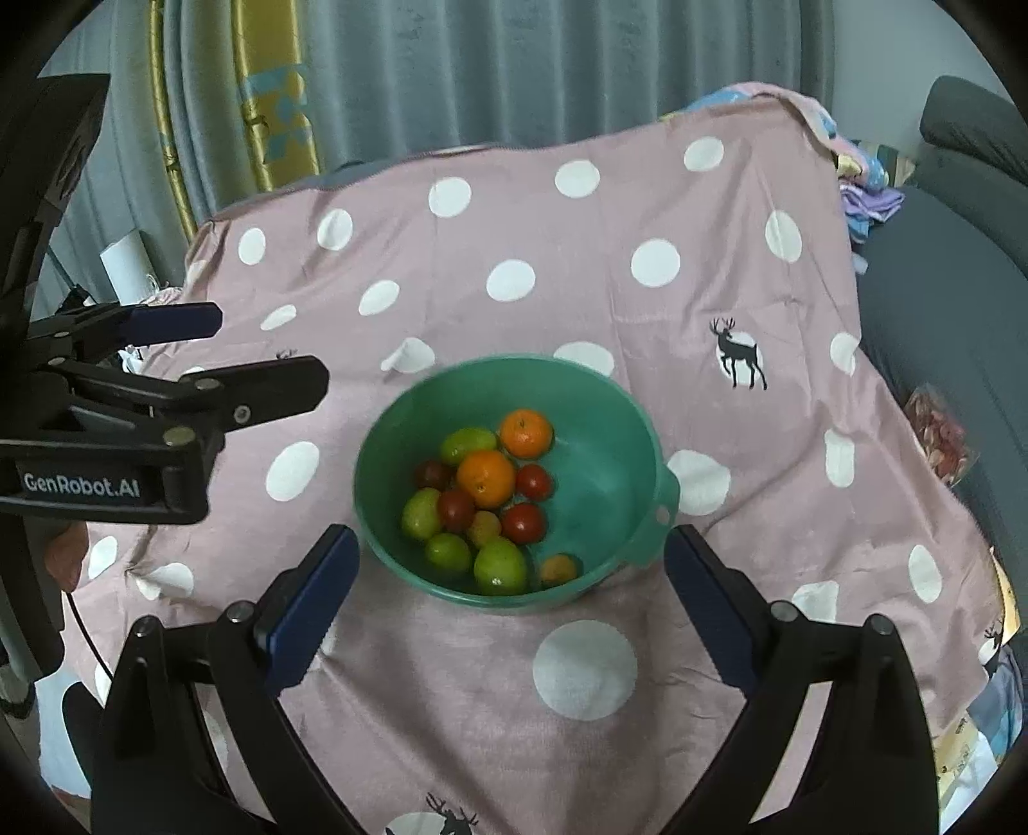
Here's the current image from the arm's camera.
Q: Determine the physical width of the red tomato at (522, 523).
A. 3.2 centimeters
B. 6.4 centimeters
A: A
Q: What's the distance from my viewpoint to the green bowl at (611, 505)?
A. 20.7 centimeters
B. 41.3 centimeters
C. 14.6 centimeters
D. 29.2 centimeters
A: D
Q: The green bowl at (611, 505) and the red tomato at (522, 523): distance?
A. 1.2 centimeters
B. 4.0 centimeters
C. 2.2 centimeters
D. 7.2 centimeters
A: D
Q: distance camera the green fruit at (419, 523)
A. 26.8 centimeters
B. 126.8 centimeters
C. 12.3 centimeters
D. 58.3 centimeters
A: A
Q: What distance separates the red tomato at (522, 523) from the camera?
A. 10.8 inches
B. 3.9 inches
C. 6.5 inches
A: A
